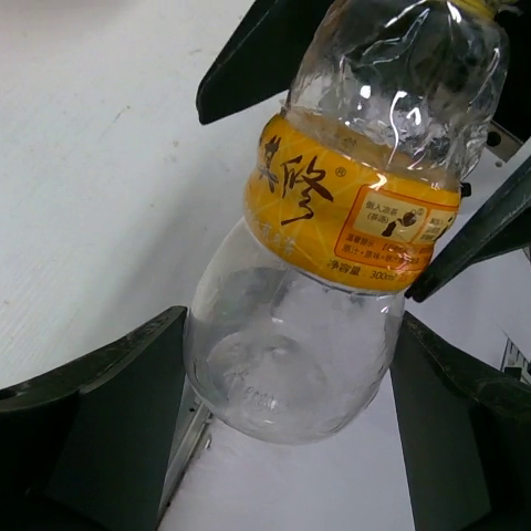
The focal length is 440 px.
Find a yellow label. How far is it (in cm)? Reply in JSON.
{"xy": [358, 226], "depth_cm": 9.9}
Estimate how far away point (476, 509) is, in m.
0.072
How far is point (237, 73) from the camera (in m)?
0.136
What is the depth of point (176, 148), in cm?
39.2
